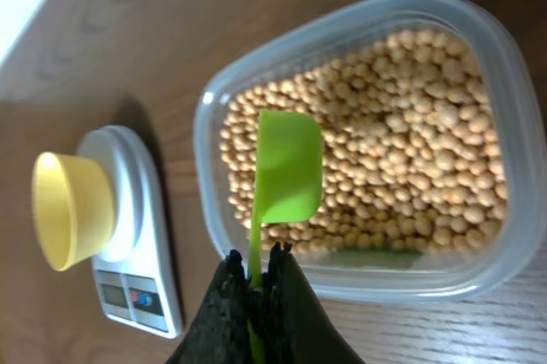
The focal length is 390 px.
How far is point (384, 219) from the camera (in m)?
0.18
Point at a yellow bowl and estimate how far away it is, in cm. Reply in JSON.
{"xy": [72, 194], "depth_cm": 34.2}
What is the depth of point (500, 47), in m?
0.12
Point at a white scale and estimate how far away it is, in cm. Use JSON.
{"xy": [133, 271], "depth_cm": 39.5}
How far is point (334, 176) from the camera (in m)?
0.19
